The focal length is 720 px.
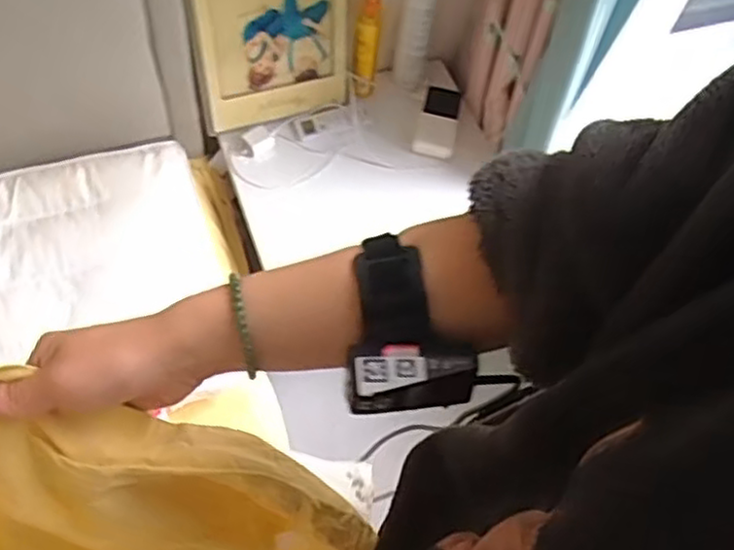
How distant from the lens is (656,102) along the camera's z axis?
1553mm

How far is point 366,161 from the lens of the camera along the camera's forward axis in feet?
4.059

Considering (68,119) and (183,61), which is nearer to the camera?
(183,61)

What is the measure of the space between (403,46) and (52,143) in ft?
2.222

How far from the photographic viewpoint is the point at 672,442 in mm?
272

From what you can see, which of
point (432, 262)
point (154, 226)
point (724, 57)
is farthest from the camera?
point (724, 57)

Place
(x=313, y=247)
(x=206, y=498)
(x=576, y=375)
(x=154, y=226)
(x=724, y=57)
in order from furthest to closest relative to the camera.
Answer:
(x=724, y=57), (x=313, y=247), (x=154, y=226), (x=206, y=498), (x=576, y=375)

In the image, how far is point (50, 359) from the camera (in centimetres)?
37.8

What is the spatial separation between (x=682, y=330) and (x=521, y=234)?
0.093m

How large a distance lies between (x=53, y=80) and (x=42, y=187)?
297mm

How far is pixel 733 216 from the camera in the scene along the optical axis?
10.67 inches

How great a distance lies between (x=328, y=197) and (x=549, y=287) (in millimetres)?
895

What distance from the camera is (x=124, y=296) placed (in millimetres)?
980

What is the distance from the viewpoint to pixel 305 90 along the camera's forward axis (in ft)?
4.009

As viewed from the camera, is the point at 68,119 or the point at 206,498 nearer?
the point at 206,498

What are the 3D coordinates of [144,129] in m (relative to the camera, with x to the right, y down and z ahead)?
(-0.394, -0.256, 1.258)

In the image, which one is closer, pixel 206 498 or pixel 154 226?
pixel 206 498

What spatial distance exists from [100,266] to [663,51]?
3.790 ft

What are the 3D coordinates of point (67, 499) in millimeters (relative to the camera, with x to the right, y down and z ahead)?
(-182, 136, 413)

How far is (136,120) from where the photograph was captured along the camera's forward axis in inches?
49.11

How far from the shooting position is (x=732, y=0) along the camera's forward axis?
4.775 ft

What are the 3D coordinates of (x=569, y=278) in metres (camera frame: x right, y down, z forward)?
(0.090, 0.002, 0.331)

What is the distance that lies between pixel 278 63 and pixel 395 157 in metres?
0.248
